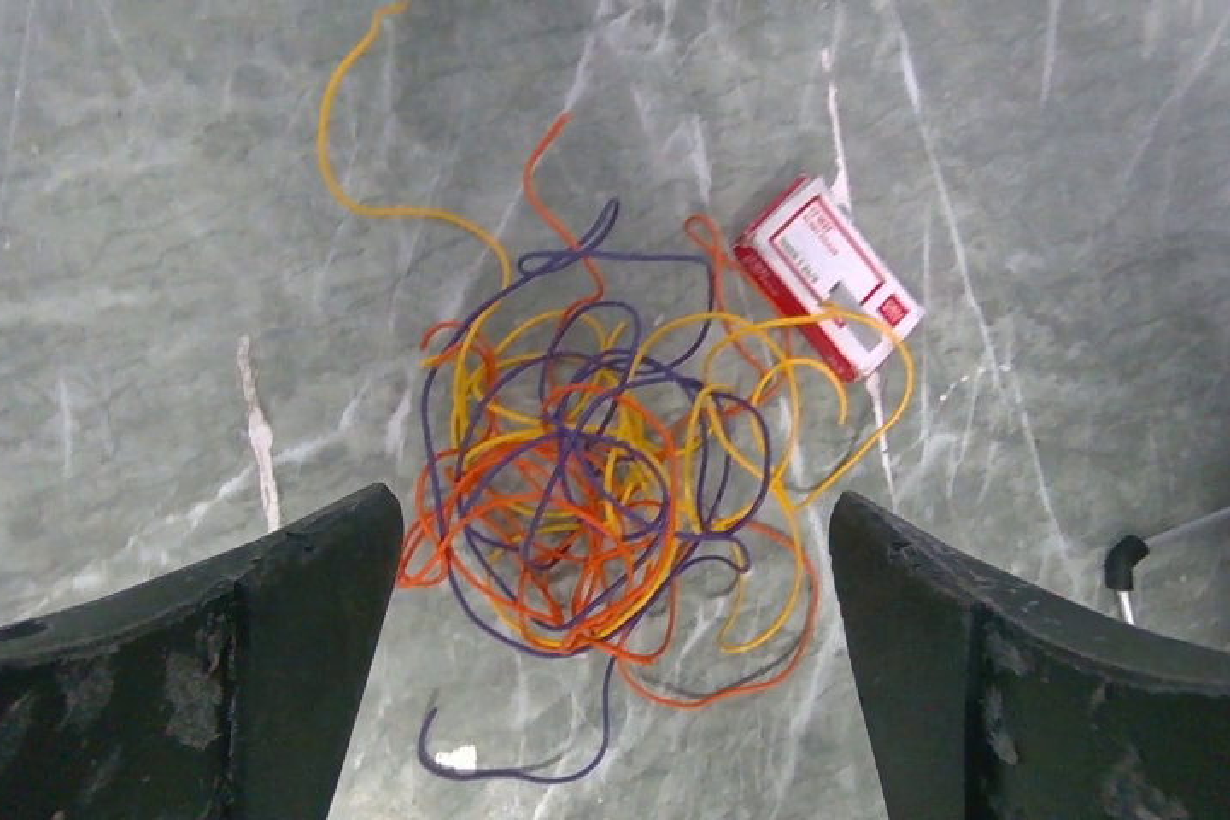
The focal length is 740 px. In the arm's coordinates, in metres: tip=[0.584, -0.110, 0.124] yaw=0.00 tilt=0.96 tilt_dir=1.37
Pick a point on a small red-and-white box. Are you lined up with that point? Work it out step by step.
Small red-and-white box: pixel (807, 257)
Spot straight below the gripper: (552, 481)
Offset right in the image: about 0.093 m
Offset up in the image: about 0.080 m
Image right, in the arm's axes = (cos(yaw), sin(yaw)) = (cos(0.00), sin(0.00)) = (1.000, 0.000)
Image up, in the arm's axes = (-sin(yaw), cos(yaw)) = (0.000, 1.000)
Move = offset right * image right + offset up * image up = 0.093 * (1.000, 0.000) + 0.080 * (0.000, 1.000) = (0.093, 0.080) m
Target = tip + move = (0.584, -0.110) + (0.093, 0.080) = (0.677, -0.030) m
Distance to move = sqrt(0.093^2 + 0.080^2) = 0.123 m
Lined up (within 0.02 m)? 0.123 >= 0.02, so no
